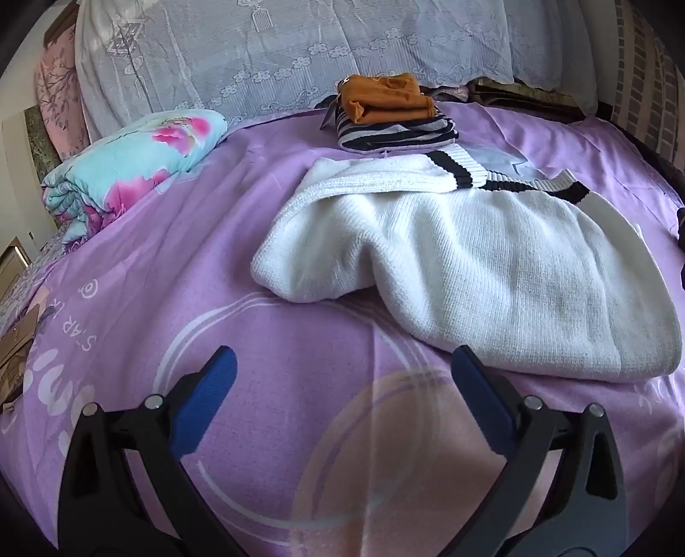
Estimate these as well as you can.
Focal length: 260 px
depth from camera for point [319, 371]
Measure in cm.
13.1

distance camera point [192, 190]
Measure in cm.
33.4

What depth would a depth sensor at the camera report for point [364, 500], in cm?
8.0

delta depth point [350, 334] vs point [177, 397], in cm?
7.4

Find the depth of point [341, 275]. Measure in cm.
15.1

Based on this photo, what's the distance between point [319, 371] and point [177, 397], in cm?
7.5

